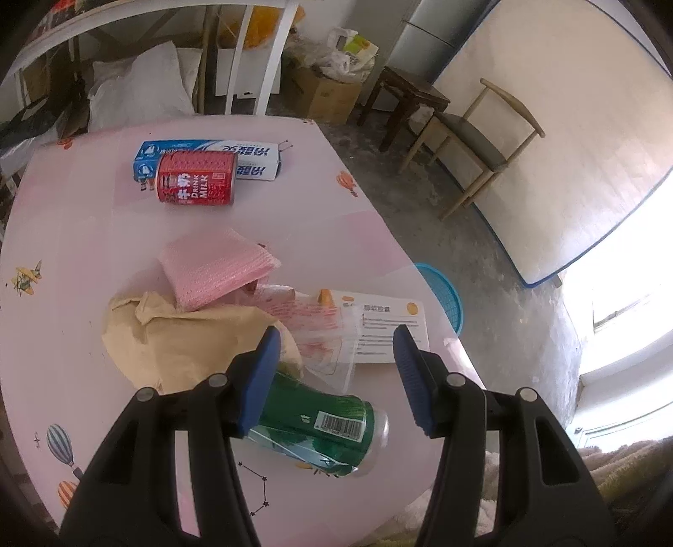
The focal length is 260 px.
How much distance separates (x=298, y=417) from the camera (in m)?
0.149

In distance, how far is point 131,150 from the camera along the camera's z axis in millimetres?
272

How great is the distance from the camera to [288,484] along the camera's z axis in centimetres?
16.6

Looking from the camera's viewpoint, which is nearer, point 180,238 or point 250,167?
point 180,238

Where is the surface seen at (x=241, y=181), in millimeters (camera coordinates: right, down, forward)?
(-128, -115, 312)

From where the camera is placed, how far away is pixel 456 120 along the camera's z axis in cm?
104.2

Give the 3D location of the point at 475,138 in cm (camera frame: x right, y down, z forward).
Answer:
(66.2, -62.5, 100.9)

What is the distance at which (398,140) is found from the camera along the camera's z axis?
1516 mm

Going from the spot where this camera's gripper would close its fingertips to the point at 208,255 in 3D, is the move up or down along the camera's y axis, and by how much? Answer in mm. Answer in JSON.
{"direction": "up", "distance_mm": 45}

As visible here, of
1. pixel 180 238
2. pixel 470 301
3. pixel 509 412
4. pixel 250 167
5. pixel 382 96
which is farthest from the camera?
pixel 382 96

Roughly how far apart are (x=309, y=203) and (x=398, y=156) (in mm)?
1278

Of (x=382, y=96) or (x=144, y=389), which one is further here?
(x=382, y=96)

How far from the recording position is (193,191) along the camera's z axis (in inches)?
9.19

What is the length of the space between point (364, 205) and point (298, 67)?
51.80 inches

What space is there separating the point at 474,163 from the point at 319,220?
1.465 metres

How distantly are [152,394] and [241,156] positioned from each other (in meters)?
0.296

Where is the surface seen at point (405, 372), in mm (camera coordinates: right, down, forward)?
(28, 43, 97)

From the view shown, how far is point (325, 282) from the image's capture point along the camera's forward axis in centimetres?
28.3

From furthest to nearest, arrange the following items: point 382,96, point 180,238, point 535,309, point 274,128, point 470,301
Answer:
point 382,96 → point 535,309 → point 470,301 → point 274,128 → point 180,238

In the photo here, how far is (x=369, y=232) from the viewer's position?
34.5 cm

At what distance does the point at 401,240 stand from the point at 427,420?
3.375ft

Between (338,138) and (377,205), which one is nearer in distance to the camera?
(377,205)

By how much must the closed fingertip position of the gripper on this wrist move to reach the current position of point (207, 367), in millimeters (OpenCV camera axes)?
(-81, 27, 7)

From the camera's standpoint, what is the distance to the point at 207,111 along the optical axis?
104.1 cm

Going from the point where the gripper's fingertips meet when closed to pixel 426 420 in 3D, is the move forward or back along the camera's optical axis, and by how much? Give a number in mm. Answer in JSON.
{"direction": "back", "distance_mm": 62}

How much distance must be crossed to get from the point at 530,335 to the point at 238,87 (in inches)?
83.44

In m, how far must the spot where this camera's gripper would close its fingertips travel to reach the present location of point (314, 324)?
0.073
